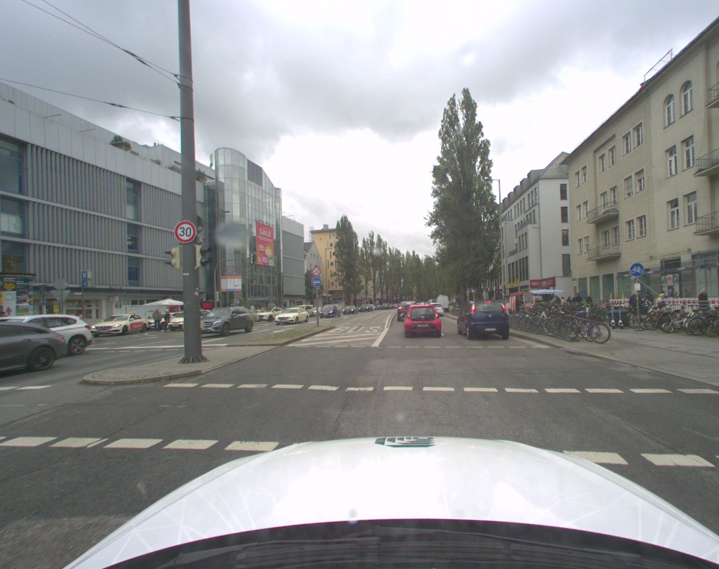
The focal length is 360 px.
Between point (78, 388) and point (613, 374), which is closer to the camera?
point (613, 374)

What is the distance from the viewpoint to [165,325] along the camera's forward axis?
29694 mm

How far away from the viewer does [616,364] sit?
296 inches

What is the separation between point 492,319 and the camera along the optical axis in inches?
525

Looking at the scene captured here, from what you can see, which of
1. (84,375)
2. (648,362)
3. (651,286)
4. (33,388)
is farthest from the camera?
(651,286)

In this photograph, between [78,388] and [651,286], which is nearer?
[78,388]

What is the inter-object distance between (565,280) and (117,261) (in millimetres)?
55412

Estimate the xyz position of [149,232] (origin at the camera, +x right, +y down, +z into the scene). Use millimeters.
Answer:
(-26304, -6463, 49562)

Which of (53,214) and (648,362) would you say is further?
(53,214)

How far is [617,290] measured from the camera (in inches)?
1260

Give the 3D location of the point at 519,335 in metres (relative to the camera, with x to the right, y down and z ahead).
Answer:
(6.98, 2.20, 14.81)

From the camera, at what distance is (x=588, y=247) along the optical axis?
37.9 meters

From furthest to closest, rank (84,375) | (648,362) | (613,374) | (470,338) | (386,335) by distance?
1. (386,335)
2. (470,338)
3. (84,375)
4. (648,362)
5. (613,374)

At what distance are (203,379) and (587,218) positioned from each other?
1661 inches

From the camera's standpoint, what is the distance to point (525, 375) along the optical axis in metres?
6.99

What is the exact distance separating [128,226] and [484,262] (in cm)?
4451

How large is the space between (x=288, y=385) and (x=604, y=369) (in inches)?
259

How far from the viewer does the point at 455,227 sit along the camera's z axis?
1882 inches

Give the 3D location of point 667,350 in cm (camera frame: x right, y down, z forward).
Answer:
(843, 177, 884)

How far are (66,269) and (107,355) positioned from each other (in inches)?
1282

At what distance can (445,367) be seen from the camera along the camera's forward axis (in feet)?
27.2

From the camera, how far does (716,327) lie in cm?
1180

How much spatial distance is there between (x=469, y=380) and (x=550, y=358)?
3.65 meters
